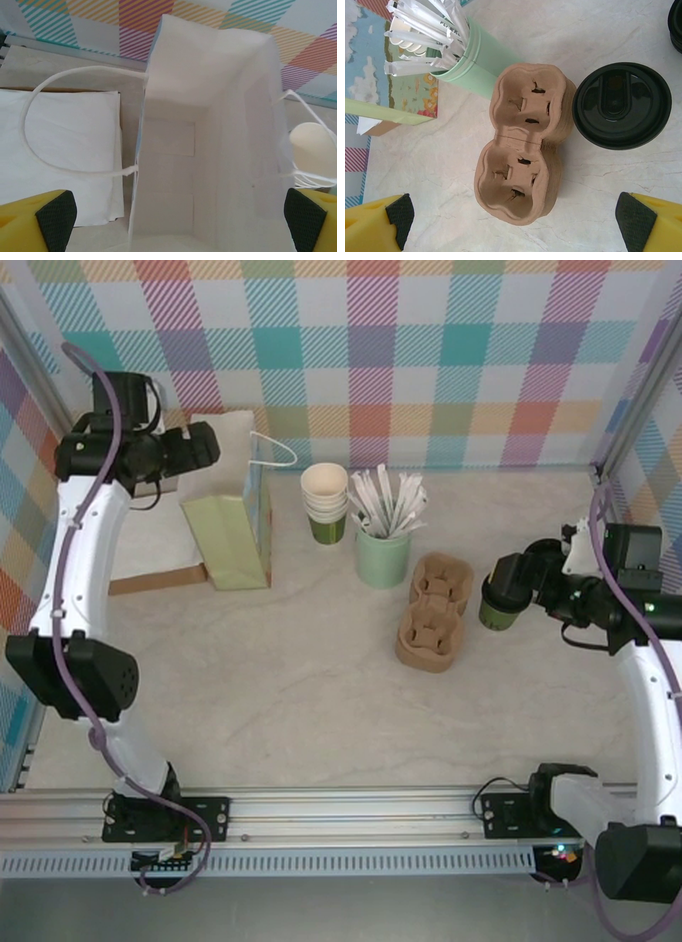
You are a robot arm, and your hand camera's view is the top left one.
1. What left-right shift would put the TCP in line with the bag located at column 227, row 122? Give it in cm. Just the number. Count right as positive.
6.4
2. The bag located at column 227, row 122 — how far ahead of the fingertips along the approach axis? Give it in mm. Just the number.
192
